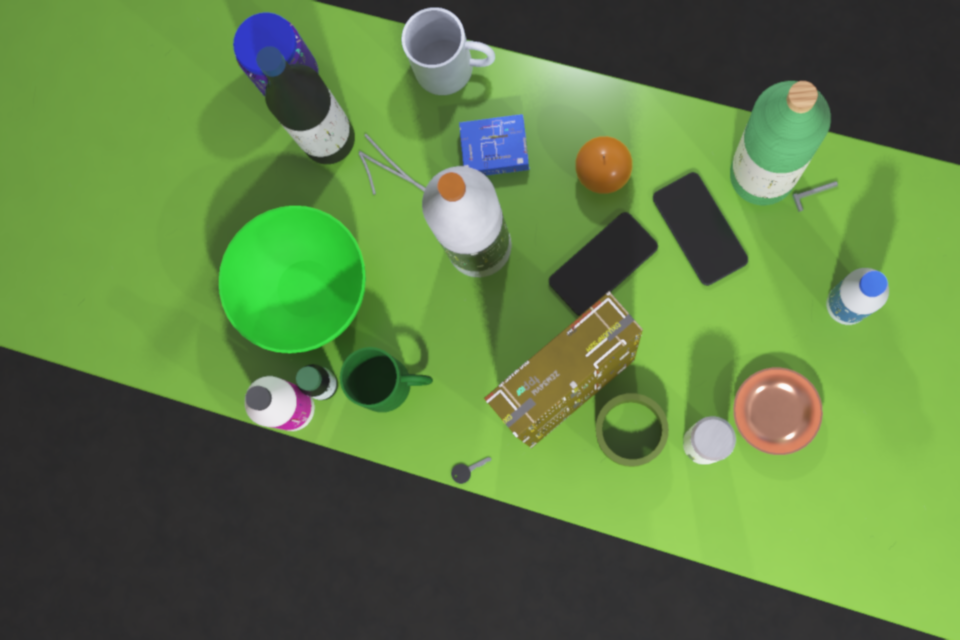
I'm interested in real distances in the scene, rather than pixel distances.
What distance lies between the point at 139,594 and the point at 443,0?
1381mm

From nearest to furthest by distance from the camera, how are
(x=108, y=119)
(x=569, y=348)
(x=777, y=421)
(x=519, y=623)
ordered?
(x=569, y=348), (x=777, y=421), (x=108, y=119), (x=519, y=623)

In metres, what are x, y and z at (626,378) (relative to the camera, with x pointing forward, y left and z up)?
(1.544, -0.193, -0.077)

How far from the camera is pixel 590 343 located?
4.143 ft

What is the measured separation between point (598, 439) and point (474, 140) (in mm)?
436

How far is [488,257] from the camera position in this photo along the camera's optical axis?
148.3cm

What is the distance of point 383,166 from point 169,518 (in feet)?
3.604

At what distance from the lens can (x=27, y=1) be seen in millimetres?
1713

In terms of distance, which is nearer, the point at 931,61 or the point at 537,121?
the point at 537,121

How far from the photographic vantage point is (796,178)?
146.1 cm

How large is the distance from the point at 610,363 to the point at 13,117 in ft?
3.148

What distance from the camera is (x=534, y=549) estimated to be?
2298 millimetres

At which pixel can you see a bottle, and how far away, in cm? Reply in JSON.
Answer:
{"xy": [779, 141], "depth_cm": 132.1}

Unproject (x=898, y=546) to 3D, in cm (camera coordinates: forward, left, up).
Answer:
(147.9, -52.9, -28.6)

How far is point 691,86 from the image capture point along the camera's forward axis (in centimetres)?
240.6

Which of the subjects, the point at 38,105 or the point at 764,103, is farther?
the point at 38,105

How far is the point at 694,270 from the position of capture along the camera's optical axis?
1.550 meters

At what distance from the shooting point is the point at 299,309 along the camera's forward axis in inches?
62.92
